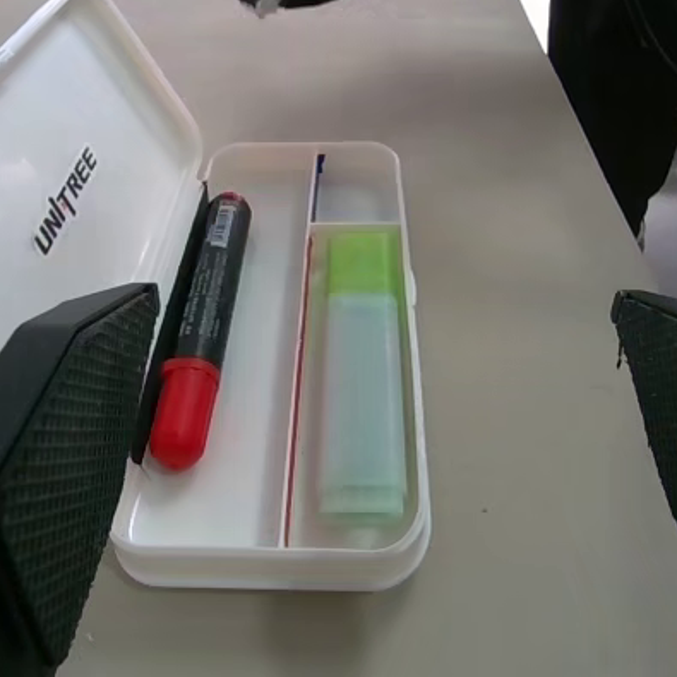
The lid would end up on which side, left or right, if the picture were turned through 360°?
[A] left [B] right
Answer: A
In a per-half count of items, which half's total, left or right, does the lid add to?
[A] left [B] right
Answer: A
